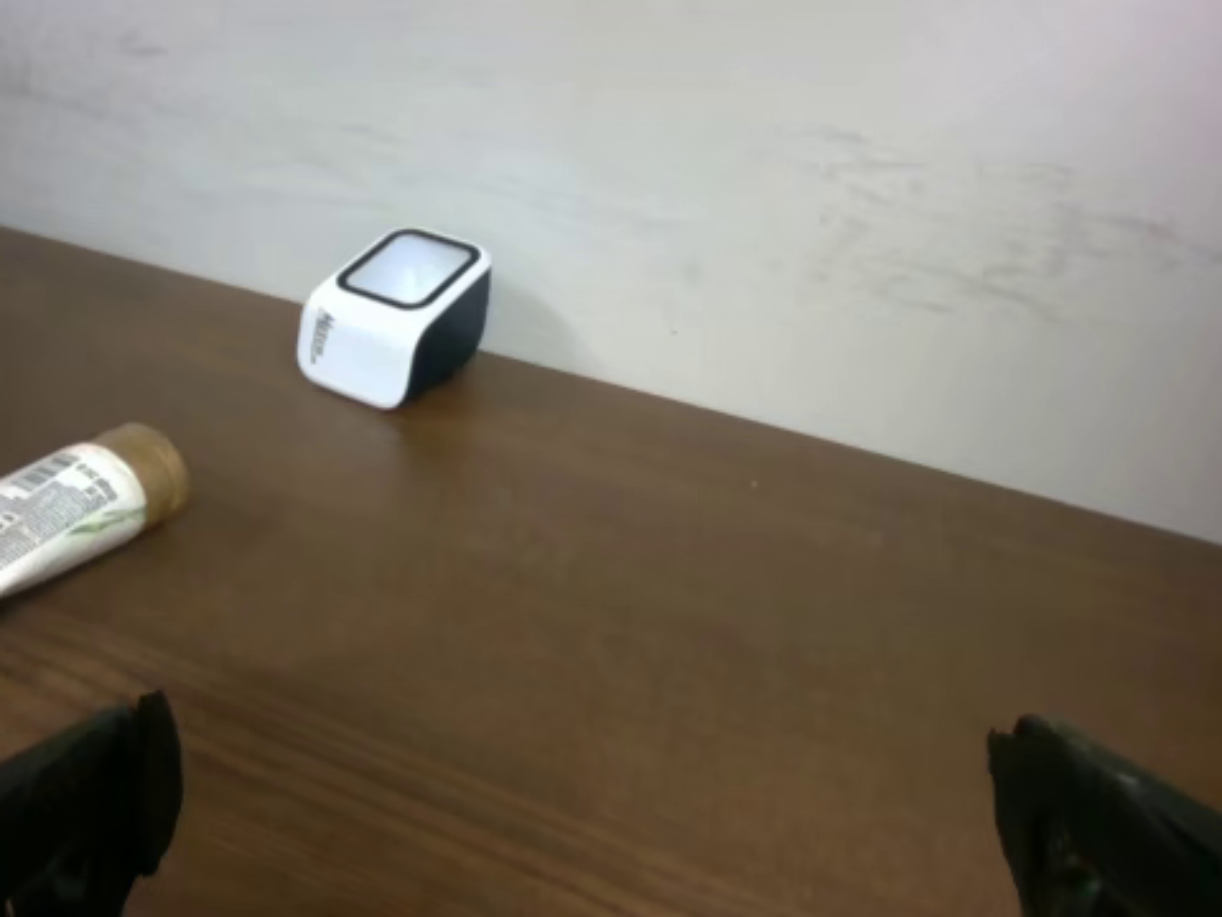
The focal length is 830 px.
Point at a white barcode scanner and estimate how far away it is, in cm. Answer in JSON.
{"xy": [390, 329], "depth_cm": 52.6}
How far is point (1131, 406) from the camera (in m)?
0.558
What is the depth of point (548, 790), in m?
0.305
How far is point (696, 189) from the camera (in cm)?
57.4
